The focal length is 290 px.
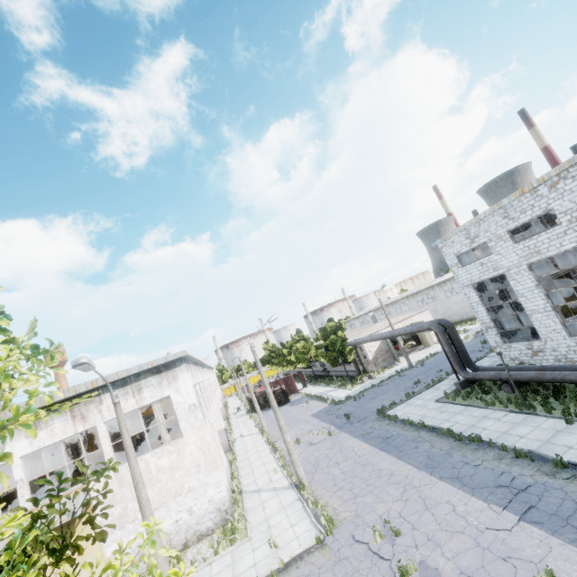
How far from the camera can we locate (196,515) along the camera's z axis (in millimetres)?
16297

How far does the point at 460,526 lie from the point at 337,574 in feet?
15.2

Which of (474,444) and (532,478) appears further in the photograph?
(474,444)

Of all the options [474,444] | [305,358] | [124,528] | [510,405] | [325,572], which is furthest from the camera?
[305,358]

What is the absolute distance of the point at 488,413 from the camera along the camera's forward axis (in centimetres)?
1686

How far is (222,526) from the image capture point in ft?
53.8

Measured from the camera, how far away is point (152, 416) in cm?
7212

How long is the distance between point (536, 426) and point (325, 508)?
10.9m

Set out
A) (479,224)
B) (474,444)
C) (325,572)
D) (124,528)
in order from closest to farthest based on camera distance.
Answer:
(325,572), (474,444), (124,528), (479,224)

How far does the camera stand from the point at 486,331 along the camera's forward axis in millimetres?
23344

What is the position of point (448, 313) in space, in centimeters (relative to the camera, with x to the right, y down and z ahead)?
(2988, 463, 5388)

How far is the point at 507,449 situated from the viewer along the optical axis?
42.2 feet

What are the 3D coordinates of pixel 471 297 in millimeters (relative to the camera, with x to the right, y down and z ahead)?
(14974, 699, 23547)

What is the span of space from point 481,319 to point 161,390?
80.0 feet

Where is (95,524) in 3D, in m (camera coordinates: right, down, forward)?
(-2.39, 2.91, 3.57)

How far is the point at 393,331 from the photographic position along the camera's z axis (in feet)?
95.8

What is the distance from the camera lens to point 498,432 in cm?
1464

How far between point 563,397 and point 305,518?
47.8ft

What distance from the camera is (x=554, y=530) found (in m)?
8.62

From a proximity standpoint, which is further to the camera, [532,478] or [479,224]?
[479,224]

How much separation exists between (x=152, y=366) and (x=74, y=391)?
4140mm

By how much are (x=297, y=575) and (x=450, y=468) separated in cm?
799

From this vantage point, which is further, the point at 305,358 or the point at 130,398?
the point at 305,358
